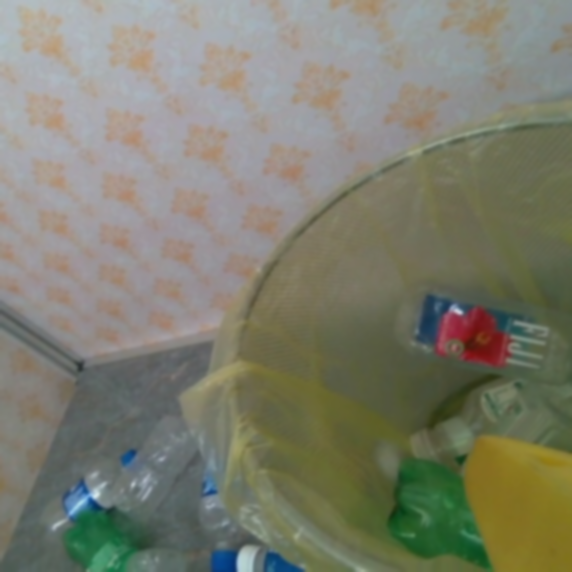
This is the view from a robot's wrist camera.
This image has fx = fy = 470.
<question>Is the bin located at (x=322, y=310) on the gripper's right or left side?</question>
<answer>right</answer>
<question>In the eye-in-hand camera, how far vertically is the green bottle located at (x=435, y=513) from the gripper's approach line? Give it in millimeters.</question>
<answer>188 mm down</answer>
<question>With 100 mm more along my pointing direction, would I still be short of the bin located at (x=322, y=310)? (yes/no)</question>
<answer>yes</answer>
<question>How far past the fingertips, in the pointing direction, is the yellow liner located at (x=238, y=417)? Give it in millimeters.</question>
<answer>about 124 mm</answer>
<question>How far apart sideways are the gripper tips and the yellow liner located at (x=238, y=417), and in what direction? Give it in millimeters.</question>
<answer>4 mm right</answer>
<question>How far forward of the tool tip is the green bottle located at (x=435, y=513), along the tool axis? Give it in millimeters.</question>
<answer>about 131 mm</answer>
